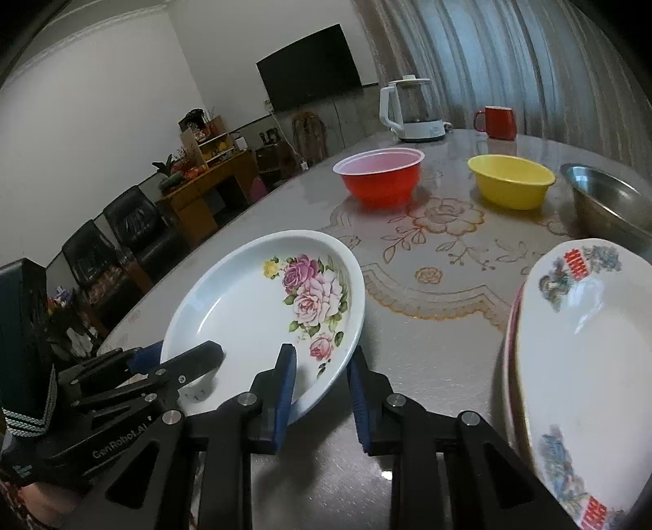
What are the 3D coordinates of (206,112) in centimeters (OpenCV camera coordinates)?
(-147.6, -223.3, 243.7)

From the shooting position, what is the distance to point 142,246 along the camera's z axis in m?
2.118

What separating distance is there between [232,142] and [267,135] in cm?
61.4

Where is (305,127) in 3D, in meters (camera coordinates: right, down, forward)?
(-0.136, -1.450, 1.988)

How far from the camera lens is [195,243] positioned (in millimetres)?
2412

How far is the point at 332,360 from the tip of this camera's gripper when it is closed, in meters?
0.022

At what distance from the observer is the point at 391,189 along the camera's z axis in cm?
25.8

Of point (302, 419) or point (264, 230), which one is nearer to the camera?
point (302, 419)

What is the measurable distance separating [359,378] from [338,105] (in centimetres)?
228.2

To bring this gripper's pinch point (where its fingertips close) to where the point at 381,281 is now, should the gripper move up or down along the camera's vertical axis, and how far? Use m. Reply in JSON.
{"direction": "up", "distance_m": 0.039}

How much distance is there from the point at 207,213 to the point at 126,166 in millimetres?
1227

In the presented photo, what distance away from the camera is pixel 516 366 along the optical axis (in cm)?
7.4

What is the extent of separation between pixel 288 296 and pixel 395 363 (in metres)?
0.087

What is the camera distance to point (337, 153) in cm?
59.3

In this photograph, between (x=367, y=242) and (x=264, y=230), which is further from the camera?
(x=264, y=230)

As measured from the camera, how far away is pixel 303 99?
1.813 meters

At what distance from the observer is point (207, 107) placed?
2437 millimetres

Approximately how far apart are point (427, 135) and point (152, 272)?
98.13 inches

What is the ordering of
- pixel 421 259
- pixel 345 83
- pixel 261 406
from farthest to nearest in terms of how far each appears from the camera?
pixel 345 83, pixel 421 259, pixel 261 406

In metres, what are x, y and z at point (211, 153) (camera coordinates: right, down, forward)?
(-1.345, -1.623, 2.582)

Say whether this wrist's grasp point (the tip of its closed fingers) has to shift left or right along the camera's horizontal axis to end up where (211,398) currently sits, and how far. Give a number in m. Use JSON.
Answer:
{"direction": "left", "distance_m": 0.070}

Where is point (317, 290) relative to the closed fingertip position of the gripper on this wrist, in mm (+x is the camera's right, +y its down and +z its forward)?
(-3, -33, 37)

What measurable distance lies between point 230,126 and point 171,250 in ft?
5.523

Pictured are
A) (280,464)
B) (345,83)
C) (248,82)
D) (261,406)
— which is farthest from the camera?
(248,82)

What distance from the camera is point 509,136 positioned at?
414mm

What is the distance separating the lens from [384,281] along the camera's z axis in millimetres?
193

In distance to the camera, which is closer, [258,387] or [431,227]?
[258,387]
